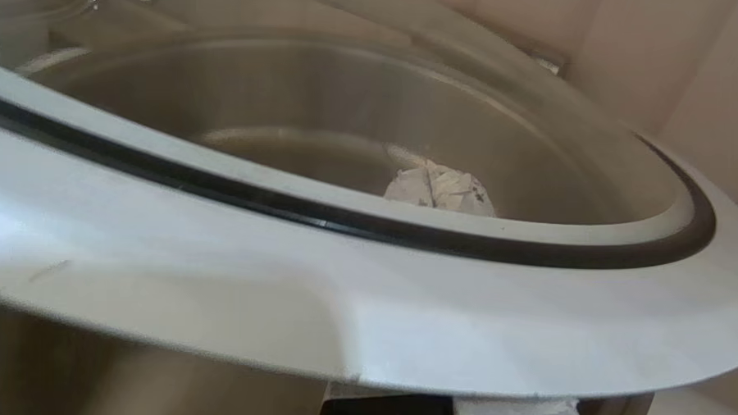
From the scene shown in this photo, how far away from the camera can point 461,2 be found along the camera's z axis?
0.376m

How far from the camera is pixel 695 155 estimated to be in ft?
1.110

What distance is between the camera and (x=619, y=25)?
32.6cm

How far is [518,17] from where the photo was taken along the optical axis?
1.177 feet

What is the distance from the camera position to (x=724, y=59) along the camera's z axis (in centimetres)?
30.3

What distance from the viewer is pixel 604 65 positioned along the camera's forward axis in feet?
1.124

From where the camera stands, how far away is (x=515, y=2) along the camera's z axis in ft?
1.163

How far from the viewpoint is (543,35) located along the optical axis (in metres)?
0.356
